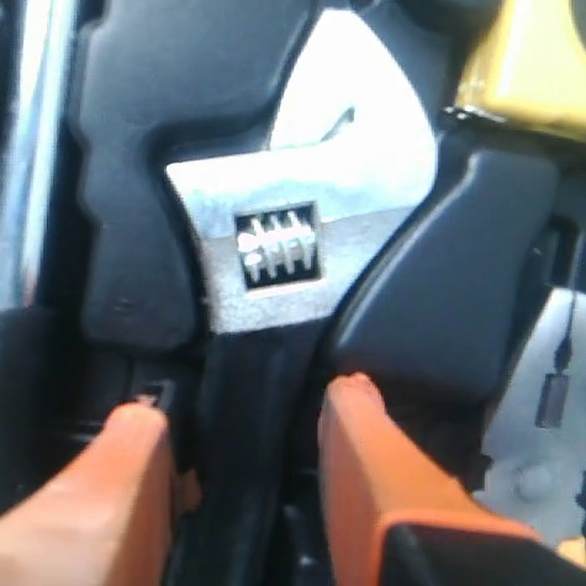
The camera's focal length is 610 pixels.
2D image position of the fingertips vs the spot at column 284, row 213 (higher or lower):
Lower.
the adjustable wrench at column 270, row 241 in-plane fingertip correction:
Right 0.003 m; up 0.038 m.
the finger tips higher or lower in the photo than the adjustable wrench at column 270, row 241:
Lower.
